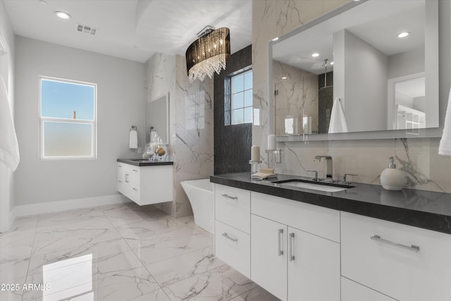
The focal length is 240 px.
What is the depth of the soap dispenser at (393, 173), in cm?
128.4
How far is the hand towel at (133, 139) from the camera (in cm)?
468.8
